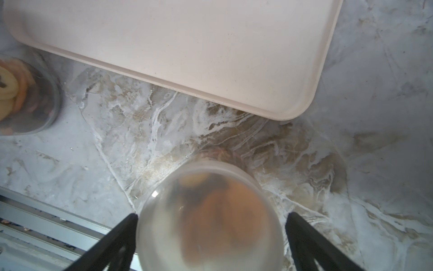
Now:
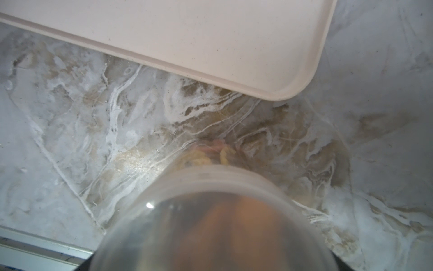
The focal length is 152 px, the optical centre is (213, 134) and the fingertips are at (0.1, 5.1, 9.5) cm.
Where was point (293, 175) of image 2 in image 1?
[296, 181]
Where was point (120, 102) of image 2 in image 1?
[160, 119]
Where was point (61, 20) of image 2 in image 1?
[122, 60]
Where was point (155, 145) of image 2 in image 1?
[184, 153]
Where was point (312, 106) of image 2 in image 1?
[312, 125]
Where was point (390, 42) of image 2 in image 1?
[378, 74]
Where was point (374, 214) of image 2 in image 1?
[371, 219]
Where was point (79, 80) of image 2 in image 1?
[131, 102]
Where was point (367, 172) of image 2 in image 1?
[362, 181]
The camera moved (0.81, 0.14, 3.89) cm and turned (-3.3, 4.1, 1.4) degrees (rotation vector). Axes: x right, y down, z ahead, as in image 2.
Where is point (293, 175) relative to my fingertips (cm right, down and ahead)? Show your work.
Same point in image 1: (296, 181)
Lens distortion: small, but non-square pixels can throw off triangulation
Depth ≈ 14.9 cm
Right of the camera ≈ 7.8 cm
Down from the camera ≈ 3.8 cm
Offset = (right, down, depth) − fingertips = (7.8, 3.8, 14.9) − (0.1, 5.1, 9.5) = (7.7, -1.3, 5.4) cm
Between the fingers? no
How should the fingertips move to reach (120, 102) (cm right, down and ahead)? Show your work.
Same point in image 1: (160, 119)
Lens distortion: small
Corrected for the turn = (160, 119) rotated by (3.3, -4.1, -1.4) degrees = (147, 111)
Shift in x = 147 − 120 = 27 px
Pixels from centre = 147 − 213 = -66 px
Depth = (focal length × move right − pixels from centre × move ahead) ÷ shift = (152 × 0.81 − (-66) × 3.89) ÷ 27 = (123.12 − (-256.74)) ÷ 27 = 379.86 ÷ 27 = 14.1 cm
Right of the camera ≈ -8.7 cm
Down from the camera ≈ -2.7 cm
Offset = (right, down, depth) − fingertips = (-8.7, -2.7, 14.1) − (0.1, 5.1, 9.5) = (-8.8, -7.8, 4.6) cm
Between the fingers? no
